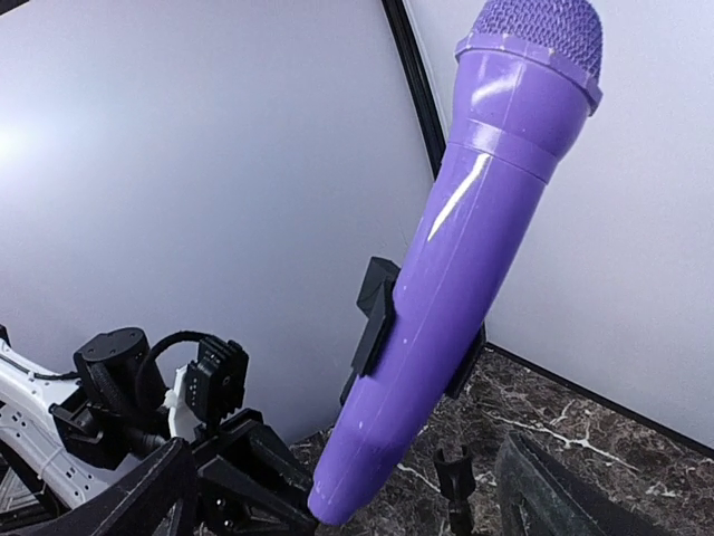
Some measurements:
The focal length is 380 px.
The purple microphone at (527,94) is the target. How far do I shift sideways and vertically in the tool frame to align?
right by 4.9 centimetres and up by 9.2 centimetres
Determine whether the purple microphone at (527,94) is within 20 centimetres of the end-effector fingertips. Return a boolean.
true
